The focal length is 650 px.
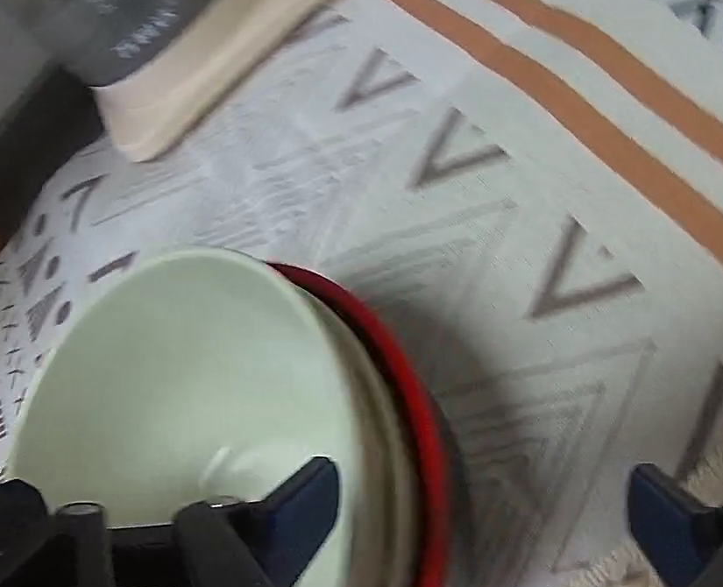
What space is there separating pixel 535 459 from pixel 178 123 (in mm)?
295

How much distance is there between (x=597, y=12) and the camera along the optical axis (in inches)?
10.87

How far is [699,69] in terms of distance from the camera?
9.52 inches

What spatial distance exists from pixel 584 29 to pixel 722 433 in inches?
7.64

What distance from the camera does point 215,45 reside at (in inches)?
14.94

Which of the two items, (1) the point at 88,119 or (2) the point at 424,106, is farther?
(1) the point at 88,119

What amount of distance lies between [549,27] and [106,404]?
25.6 centimetres

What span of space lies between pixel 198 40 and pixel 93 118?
15.5 cm

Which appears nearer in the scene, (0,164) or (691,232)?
(691,232)

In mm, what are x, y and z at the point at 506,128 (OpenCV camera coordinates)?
(63, -73, 276)

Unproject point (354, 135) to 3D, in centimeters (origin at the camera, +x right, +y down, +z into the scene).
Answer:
(-0.5, -8.0, 32.4)

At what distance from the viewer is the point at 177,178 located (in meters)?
0.387

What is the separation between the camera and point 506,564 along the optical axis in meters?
0.211

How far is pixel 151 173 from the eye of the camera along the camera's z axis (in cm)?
40.4

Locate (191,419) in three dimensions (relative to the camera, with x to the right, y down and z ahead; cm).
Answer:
(-5.8, 4.1, 21.2)

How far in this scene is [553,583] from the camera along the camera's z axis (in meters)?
0.202

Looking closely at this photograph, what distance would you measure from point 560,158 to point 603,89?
0.040m

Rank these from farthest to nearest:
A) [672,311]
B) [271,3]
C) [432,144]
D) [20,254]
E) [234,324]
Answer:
1. [20,254]
2. [271,3]
3. [432,144]
4. [672,311]
5. [234,324]

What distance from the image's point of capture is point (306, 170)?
331 millimetres

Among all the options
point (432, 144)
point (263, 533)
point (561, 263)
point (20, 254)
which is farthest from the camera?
point (20, 254)

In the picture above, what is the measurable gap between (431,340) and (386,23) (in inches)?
7.89

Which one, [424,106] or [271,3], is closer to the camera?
[424,106]

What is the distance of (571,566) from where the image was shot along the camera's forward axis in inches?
7.92
